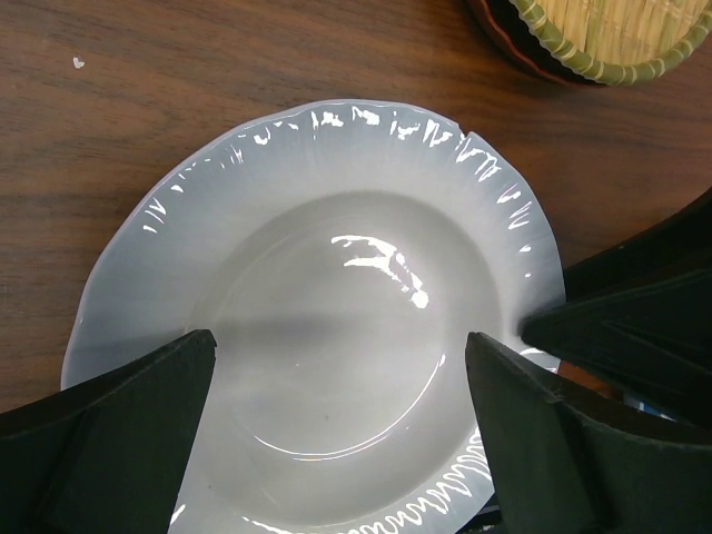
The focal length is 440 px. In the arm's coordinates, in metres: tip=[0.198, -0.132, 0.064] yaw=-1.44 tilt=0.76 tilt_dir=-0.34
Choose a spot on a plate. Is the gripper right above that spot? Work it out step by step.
Plate: pixel (342, 236)
Going straight down, the gripper lands at: (300, 308)
Offset right in the picture ≈ 0.018 m
Offset up in the picture ≈ 0.032 m
Picture right, in the arm's axes = (cos(yaw), sin(yaw)) = (cos(-1.44), sin(-1.44)) = (0.130, -0.991)
Picture up, in the arm's axes = (-sin(yaw), cos(yaw)) = (0.991, 0.130)
Move = offset right · picture right + offset up · picture up = 0.018 · (0.130, -0.991) + 0.032 · (0.991, 0.130) = (0.034, -0.014) m
Target = tip + move = (0.198, -0.132) + (0.034, -0.014) = (0.232, -0.146) m
Length of the move = √(0.034² + (-0.014)²) = 0.037 m
Lined up (within 0.02 m)? 0.037 ≥ 0.02, so no
